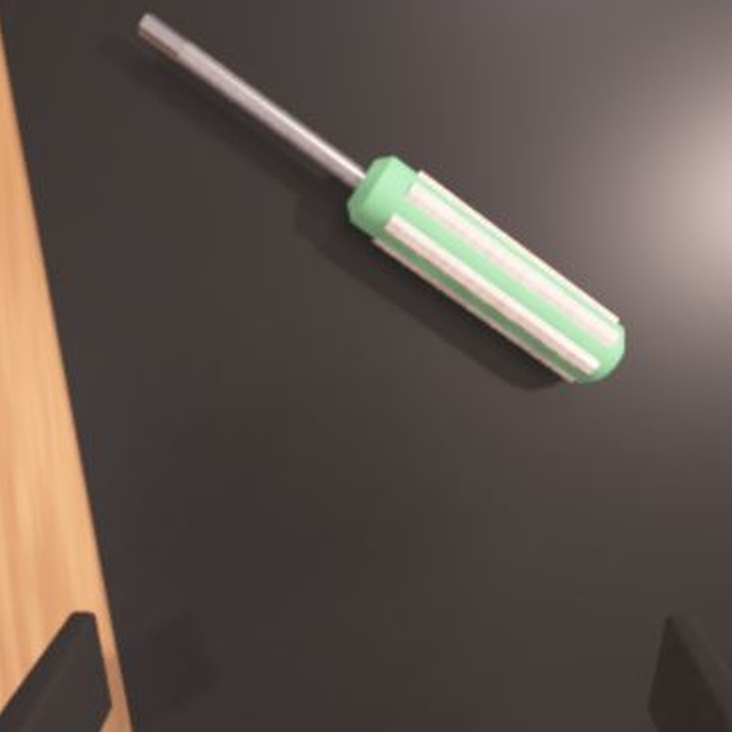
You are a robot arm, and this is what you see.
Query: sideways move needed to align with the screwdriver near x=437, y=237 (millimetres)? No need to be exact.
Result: right 12
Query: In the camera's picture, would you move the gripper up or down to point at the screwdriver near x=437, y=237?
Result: up
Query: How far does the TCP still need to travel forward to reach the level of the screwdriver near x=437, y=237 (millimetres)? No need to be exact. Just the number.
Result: 80
